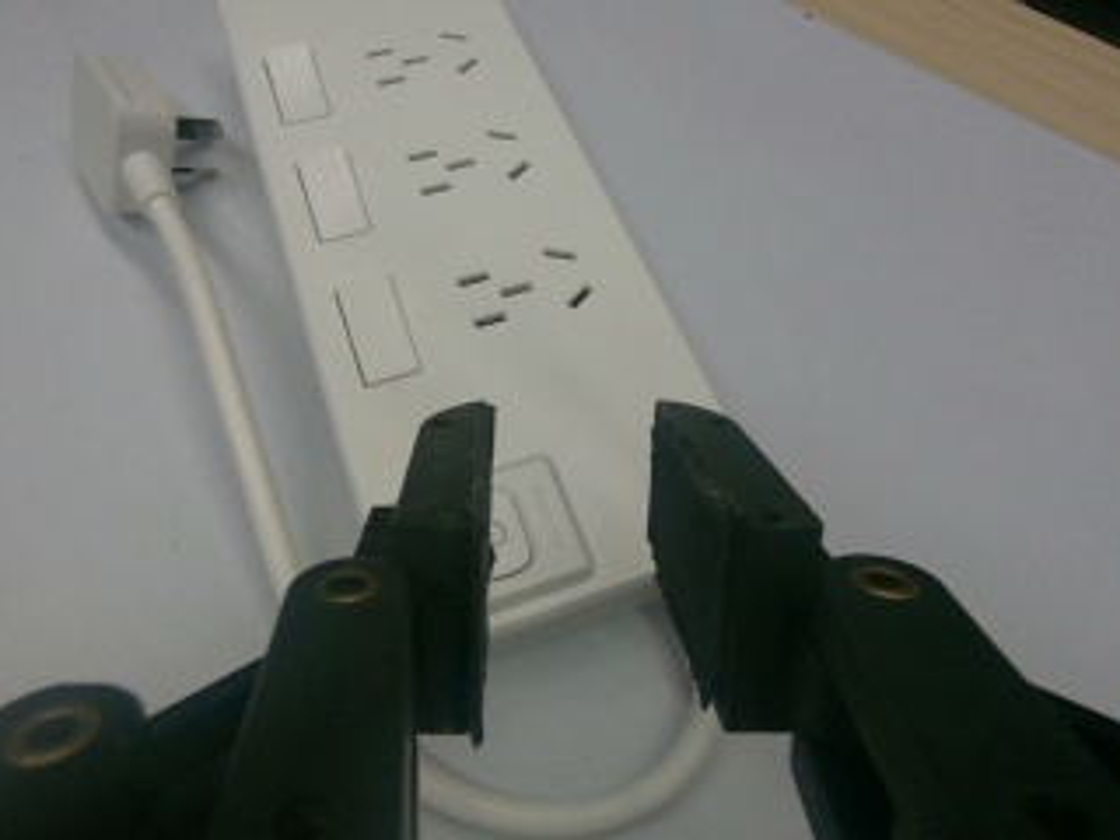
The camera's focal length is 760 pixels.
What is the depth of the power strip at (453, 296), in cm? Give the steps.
Actual span ~ 8.5 cm
Edge pixels: (308, 338), (632, 246)
Apparent span = sqrt((632 - 308)**2 + (338 - 246)**2) = 337 px
Depth = focal length * actual span / apparent span = 760 * 8.5 / 337 = 19.2 cm
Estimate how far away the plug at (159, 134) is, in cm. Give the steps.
Actual span ~ 4.0 cm
Edge pixels: (75, 134), (222, 134)
Apparent span = 222 - 75 = 147 px
Depth = focal length * actual span / apparent span = 760 * 4.0 / 147 = 20.7 cm
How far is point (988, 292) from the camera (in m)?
0.22
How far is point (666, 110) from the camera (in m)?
0.26
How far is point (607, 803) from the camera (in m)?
0.15
